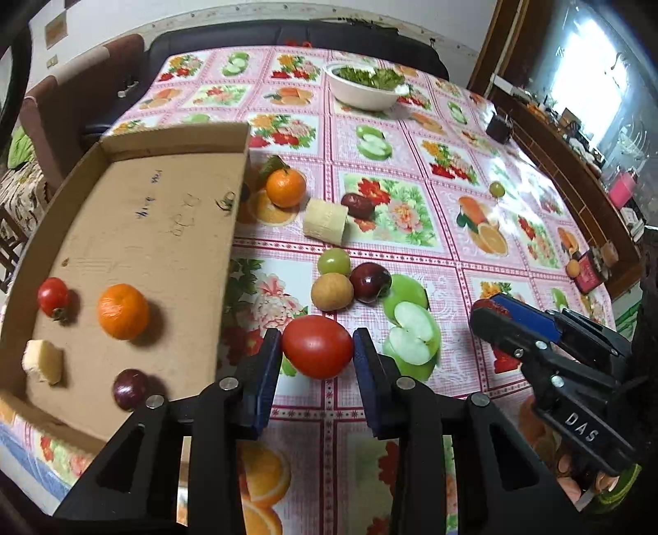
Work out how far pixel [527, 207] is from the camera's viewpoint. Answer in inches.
11.6 in
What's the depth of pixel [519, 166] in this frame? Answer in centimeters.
36.4 cm
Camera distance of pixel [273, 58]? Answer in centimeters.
37.8 cm
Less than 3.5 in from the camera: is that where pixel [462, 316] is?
nope
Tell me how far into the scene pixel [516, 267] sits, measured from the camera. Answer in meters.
0.224 m
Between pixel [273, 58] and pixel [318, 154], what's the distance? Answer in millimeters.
330 mm
